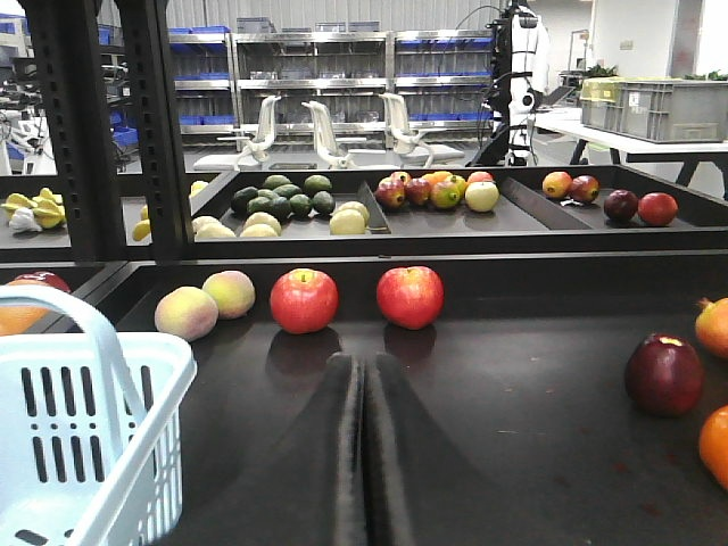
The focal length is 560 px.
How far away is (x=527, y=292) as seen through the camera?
0.933 meters

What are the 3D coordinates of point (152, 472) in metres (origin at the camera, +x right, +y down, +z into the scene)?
(-0.146, 0.154, 0.401)

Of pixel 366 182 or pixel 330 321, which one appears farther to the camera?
pixel 366 182

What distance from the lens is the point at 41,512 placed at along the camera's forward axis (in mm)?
487

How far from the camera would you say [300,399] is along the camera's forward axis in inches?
25.72

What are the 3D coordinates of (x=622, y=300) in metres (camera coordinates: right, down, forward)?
(0.423, 0.073, 0.910)

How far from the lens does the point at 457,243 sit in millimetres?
1018

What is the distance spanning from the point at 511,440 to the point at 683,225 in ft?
3.139

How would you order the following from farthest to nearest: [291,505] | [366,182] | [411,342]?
[366,182]
[411,342]
[291,505]

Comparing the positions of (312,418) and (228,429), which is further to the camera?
(228,429)

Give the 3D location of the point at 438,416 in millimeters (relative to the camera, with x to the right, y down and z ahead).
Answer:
(86, 176, 614)

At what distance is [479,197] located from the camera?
143.5 cm

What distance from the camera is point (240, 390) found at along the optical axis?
2.223 feet

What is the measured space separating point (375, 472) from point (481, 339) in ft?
2.373

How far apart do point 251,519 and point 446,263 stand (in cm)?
86.4

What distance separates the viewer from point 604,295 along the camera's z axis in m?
0.933

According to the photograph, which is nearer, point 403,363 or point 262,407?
point 262,407

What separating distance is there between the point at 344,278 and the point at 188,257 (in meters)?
0.281

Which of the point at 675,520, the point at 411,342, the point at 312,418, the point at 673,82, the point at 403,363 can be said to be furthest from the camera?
the point at 673,82

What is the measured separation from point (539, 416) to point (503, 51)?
2.133 metres

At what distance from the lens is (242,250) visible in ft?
3.317

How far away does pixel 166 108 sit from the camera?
0.893m

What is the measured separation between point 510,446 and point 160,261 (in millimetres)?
633
